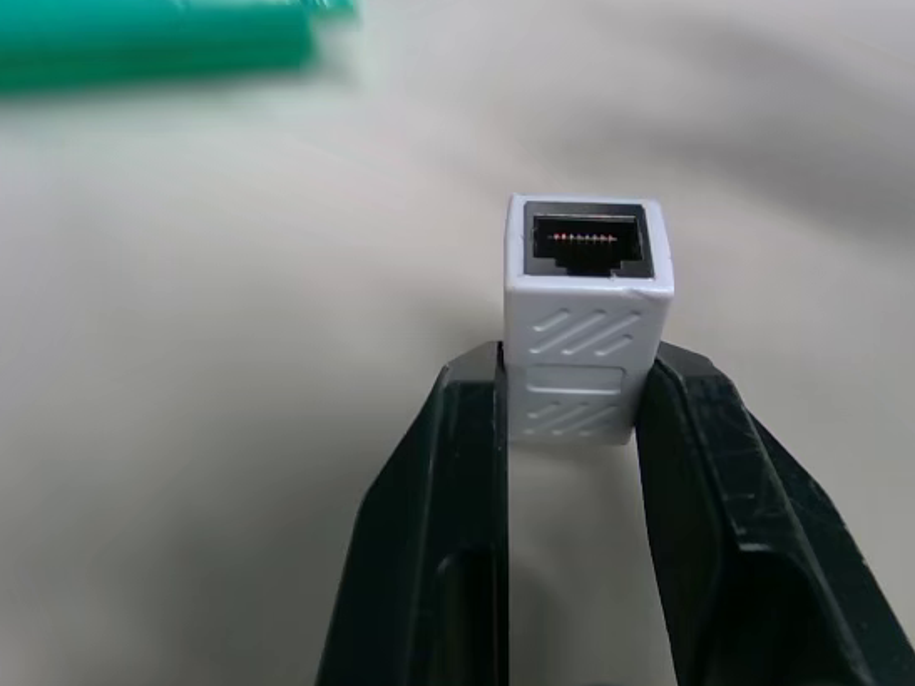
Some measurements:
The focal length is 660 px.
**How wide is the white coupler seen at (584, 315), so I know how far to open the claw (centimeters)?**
2.0 cm

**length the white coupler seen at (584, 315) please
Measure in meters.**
0.035 m

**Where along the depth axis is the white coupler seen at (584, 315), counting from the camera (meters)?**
0.082 m

